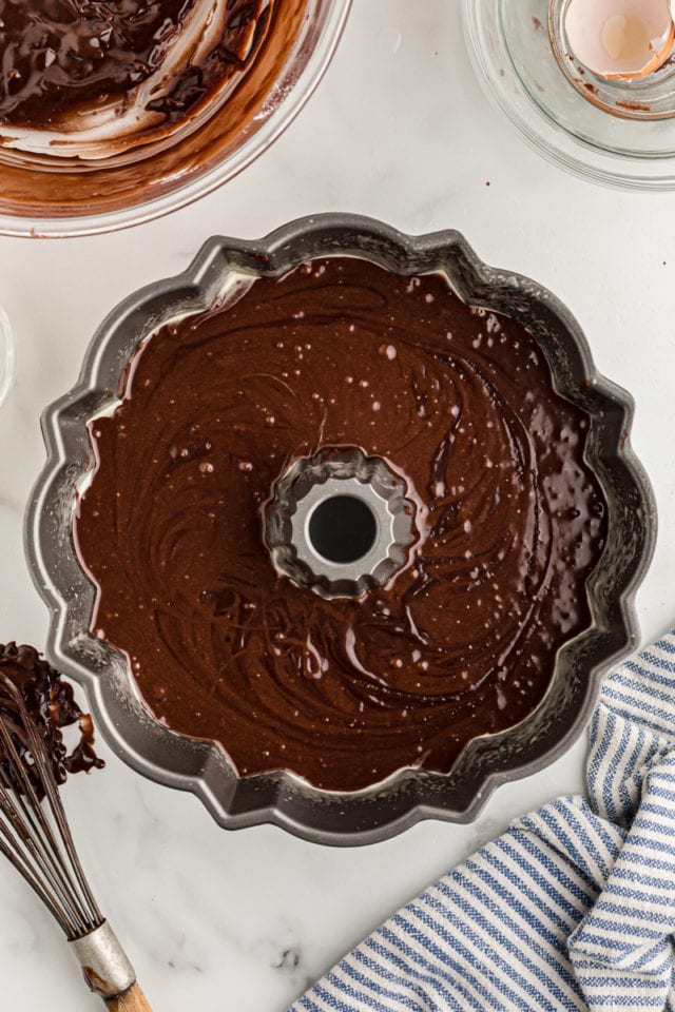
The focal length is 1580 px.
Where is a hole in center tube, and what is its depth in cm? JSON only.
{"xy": [342, 528], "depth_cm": 68.8}
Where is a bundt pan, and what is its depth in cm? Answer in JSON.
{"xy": [409, 783], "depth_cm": 67.2}
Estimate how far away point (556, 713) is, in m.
0.660
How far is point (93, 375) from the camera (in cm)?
63.4
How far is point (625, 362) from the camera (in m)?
0.699
